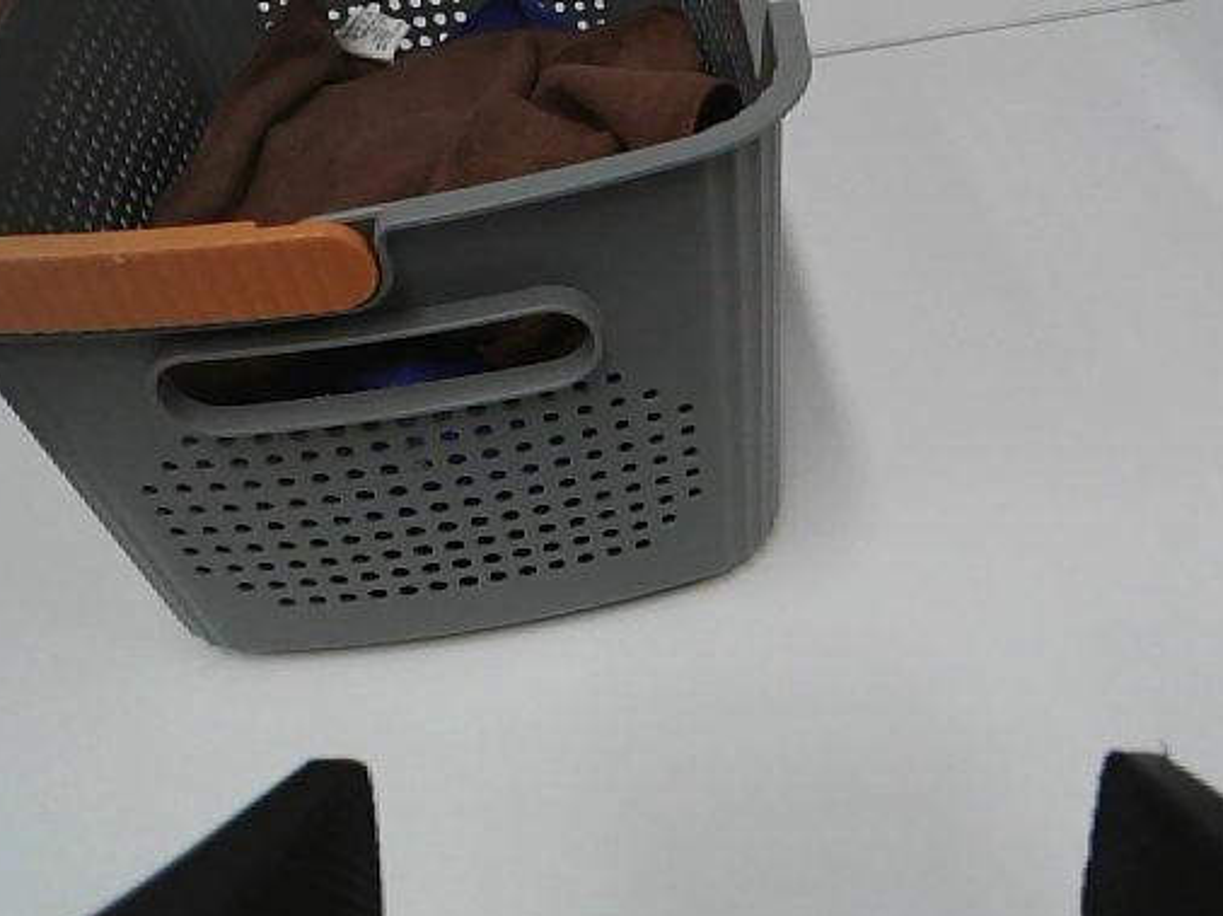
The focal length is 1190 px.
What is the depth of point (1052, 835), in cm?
38.2
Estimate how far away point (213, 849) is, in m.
0.096
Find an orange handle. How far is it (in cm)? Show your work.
Pixel: (167, 271)
Endpoints: (167, 227), (172, 326)
Span in the image = √((172 − 167)² + (326 − 227)²) = 99 px
Physical span ≈ 2.5 cm
Distance from the camera = focal length × physical span ÷ span in the image = 1190 × 2.5 ÷ 99 = 30.1 cm
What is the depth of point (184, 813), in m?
0.405
